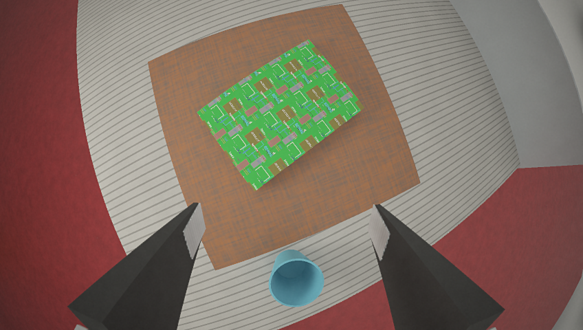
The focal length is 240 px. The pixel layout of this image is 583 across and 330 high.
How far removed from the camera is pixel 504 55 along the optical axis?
408 mm

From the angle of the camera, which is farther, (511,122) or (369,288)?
(369,288)

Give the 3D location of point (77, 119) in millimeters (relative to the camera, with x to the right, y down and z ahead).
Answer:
(-1287, -271, 1003)

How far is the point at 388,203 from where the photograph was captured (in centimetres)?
42.4

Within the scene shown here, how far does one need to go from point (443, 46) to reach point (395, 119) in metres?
0.28

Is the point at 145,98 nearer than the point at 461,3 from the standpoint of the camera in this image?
Yes

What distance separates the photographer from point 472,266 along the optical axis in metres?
1.25

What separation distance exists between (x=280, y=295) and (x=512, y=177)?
2.07 m

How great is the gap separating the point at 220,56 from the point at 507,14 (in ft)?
2.31

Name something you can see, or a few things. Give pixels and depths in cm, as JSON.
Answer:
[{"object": "cup", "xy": [295, 279], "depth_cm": 38.5}, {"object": "book", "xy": [280, 113], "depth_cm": 38.2}]

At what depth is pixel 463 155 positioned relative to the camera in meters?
0.45

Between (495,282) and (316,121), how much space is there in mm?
2140

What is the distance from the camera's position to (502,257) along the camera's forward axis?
129.7 centimetres

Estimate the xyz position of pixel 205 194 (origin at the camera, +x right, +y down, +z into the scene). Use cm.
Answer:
(-14.6, 5.0, 38.6)

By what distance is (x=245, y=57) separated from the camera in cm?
40.5

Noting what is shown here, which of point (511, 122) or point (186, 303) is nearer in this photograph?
point (186, 303)

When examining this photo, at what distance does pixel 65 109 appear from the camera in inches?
39.02

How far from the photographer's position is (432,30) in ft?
1.52
